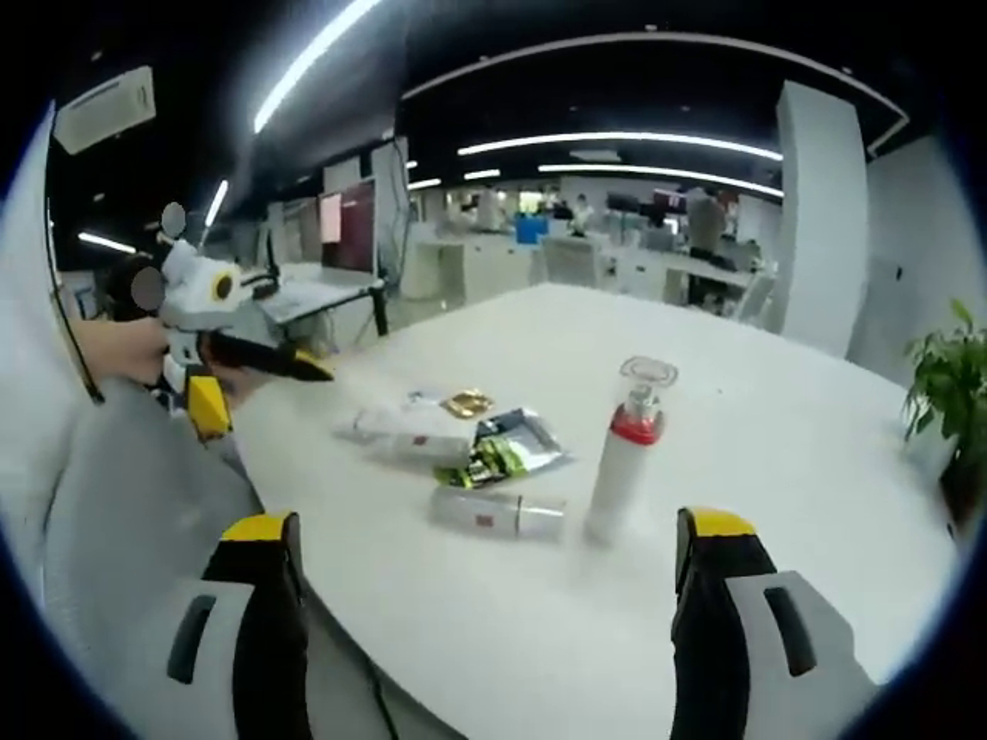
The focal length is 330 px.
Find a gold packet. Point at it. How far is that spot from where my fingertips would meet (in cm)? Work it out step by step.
Where the fingertips would meet: pixel (515, 504), depth ≈ 12.8 cm
Gold packet: pixel (468, 404), depth ≈ 48.4 cm
Forward = object depth - fingertip depth = 48.4 - 12.8 = 35.6 cm
Right of the fingertips ≈ -4.1 cm
Down from the fingertips ≈ -0.5 cm
Straight-line distance = √(forward² + right² + down²) = √(35.6² + (-4.1)² + (-0.5)²) = 35.8 cm
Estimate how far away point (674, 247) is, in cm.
343.6
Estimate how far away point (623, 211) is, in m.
4.633
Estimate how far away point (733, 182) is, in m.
3.374
